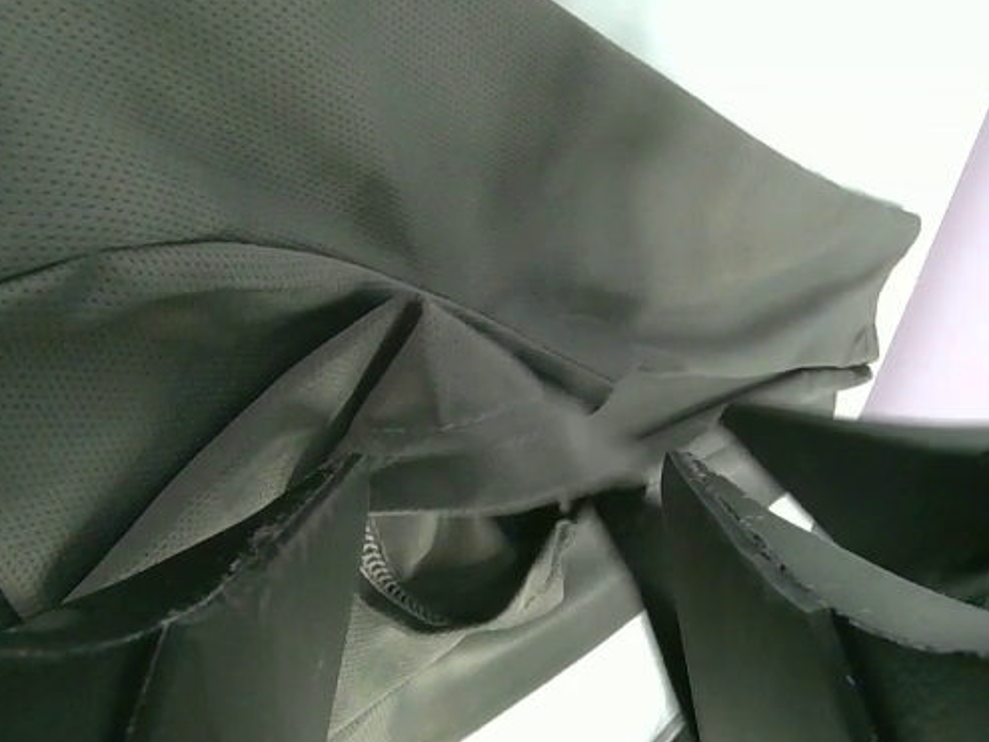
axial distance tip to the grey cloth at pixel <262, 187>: 2.1 centimeters
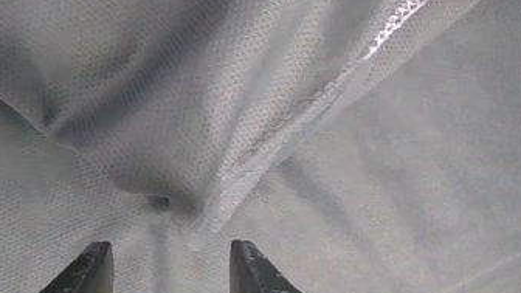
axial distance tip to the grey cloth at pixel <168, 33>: 4.0 centimeters
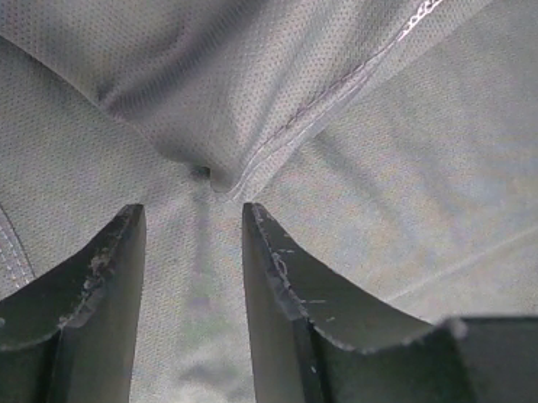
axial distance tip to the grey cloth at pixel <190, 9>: 4.2 centimeters
